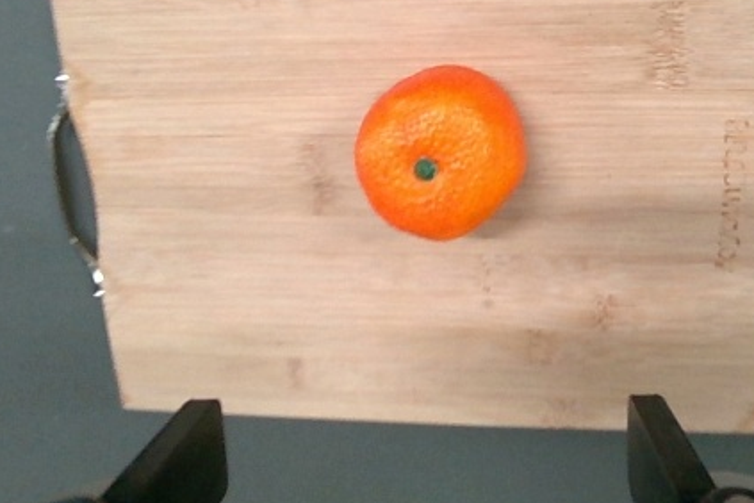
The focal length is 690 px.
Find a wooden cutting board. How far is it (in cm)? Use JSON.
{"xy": [230, 52], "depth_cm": 30.9}
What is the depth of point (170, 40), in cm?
31.0
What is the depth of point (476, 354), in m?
0.335
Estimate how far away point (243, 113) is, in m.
0.315
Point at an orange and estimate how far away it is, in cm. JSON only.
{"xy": [441, 147], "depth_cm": 25.5}
